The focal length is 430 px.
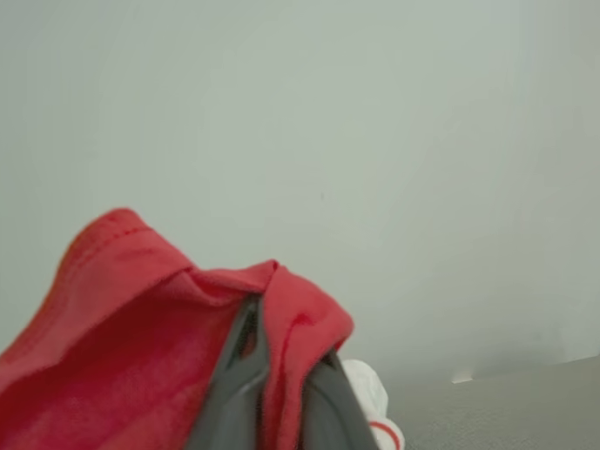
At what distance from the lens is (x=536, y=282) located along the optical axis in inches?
46.26

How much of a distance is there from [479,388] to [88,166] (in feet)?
2.21

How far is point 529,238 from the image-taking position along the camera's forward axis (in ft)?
3.60

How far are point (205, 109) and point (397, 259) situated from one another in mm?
485

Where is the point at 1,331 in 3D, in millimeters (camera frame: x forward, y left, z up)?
(507, 390, -137)

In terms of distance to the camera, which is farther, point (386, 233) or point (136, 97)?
point (386, 233)

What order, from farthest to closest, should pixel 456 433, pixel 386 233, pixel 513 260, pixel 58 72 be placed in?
1. pixel 513 260
2. pixel 386 233
3. pixel 456 433
4. pixel 58 72

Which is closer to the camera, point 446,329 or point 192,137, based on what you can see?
point 192,137

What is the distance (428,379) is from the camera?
1.03 metres

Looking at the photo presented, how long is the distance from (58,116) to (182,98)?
0.16 meters

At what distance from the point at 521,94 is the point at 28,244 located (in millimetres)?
947

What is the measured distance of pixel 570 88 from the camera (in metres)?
1.01

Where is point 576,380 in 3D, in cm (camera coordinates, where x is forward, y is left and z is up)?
(74.2, -48.6, -27.4)

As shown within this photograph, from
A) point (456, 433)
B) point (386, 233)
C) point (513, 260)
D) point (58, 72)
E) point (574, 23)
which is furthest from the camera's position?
point (513, 260)

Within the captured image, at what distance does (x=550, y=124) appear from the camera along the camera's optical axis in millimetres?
1011

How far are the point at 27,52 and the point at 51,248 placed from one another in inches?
9.12

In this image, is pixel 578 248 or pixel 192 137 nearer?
pixel 192 137

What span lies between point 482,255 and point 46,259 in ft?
2.95

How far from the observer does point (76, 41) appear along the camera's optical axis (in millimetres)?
492

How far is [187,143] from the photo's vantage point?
1.936 ft

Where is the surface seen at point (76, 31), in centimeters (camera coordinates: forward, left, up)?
(48.9, 25.9, 22.5)

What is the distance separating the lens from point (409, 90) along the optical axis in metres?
0.77

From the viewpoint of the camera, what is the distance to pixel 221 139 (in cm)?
61.4
